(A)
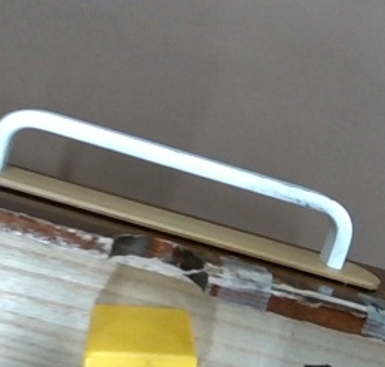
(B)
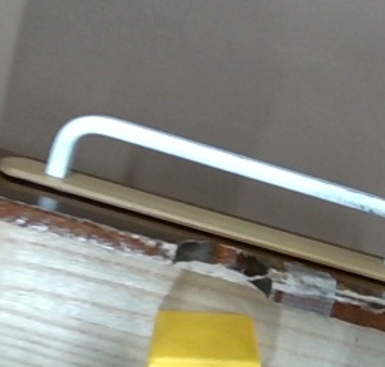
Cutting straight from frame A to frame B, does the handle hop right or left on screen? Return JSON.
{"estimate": "right"}

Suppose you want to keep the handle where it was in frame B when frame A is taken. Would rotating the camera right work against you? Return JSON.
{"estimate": "yes"}

